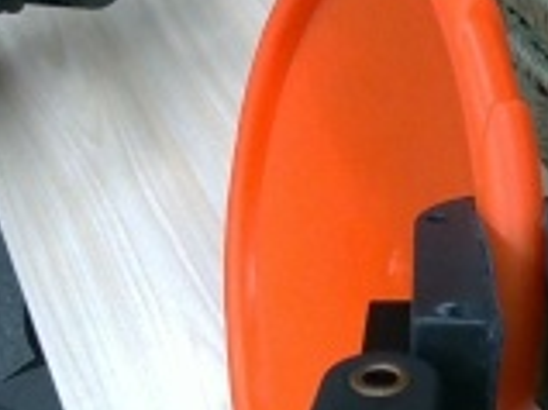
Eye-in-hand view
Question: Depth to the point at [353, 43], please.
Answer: About 196mm.

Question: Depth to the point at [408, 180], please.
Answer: About 185mm.

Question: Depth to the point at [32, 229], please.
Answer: About 445mm.

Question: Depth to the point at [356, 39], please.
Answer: About 194mm.

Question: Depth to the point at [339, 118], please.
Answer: About 210mm.

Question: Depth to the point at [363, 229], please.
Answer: About 204mm.

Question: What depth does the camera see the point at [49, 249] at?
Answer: About 432mm.

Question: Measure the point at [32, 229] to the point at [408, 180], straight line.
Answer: About 306mm.

